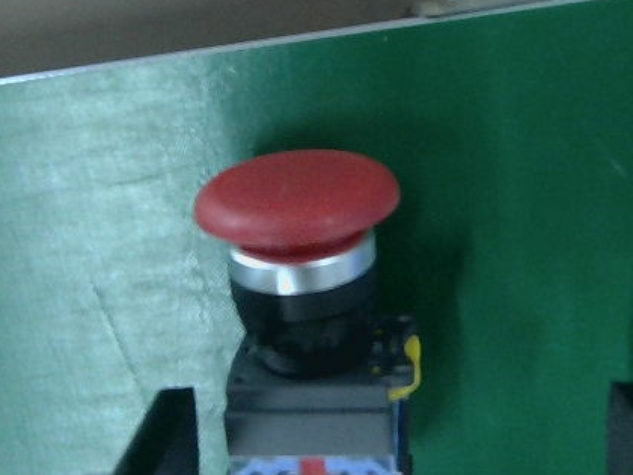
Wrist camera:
In the wrist camera image, what side-to-side and up-down translation aligns the tool tip with the red mushroom-capped push-button? Answer in centimetres. Tell me briefly. 2.3 cm to the left and 5.0 cm up.
